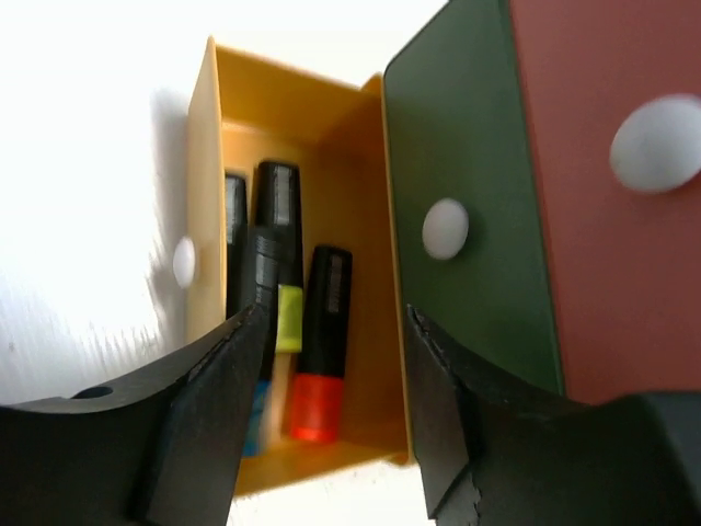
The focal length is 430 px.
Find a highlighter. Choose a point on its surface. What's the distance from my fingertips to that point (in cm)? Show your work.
Where the fingertips would meet: pixel (332, 317), depth ≈ 14.9 cm
Highlighter: pixel (318, 389), depth ≈ 22.1 cm
Ahead = object depth − fingertip depth = 22.1 − 14.9 = 7.2 cm
Right of the fingertips ≈ -1.1 cm
Down from the fingertips ≈ 4.5 cm
Total distance = √(ahead² + right² + down²) = √(7.2² + (-1.1)² + 4.5²) = 8.6 cm
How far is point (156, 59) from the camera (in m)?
0.231
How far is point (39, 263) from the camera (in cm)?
18.6
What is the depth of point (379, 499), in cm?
25.1
